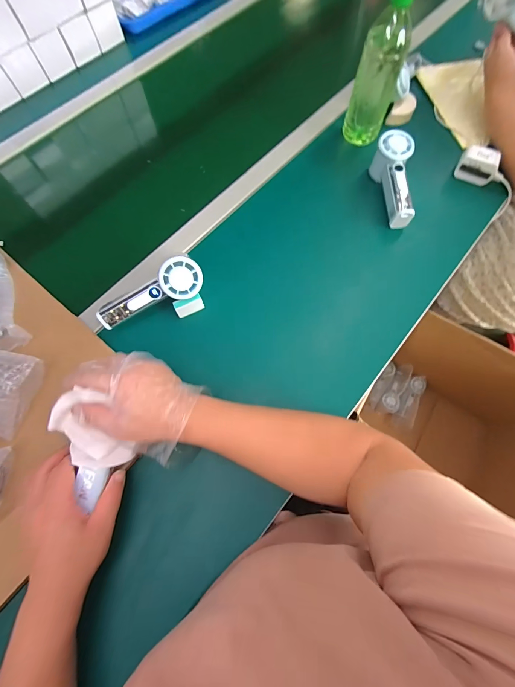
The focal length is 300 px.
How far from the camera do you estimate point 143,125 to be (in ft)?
2.804

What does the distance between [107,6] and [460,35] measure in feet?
2.638

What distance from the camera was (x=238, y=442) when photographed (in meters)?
0.333

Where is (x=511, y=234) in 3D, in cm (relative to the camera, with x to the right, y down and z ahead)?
(53.7, -23.1, 62.8)

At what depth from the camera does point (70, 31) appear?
629 millimetres

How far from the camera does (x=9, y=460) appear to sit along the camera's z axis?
355mm

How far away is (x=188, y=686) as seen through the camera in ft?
0.668

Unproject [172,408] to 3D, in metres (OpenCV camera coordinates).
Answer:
(-0.089, 0.068, 0.312)

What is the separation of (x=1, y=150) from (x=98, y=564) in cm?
77.5

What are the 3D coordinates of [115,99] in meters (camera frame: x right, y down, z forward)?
(-0.364, -0.621, 0.758)

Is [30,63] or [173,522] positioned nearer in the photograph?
[173,522]

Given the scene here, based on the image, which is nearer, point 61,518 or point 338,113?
point 61,518

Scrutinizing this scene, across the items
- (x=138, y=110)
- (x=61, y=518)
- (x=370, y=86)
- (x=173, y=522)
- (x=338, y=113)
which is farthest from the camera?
(x=138, y=110)

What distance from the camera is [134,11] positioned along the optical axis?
0.709m

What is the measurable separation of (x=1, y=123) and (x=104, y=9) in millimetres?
338

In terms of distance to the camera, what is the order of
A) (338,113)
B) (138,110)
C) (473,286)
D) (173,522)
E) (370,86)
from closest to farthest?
1. (173,522)
2. (370,86)
3. (338,113)
4. (473,286)
5. (138,110)

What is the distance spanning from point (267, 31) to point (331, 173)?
2.309ft

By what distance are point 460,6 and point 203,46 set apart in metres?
0.678

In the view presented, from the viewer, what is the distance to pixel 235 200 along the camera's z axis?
1.745 ft

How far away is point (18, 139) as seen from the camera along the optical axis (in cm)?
61.9

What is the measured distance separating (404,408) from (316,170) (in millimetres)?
816

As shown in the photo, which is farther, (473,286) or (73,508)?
(473,286)

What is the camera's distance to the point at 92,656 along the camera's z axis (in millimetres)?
295
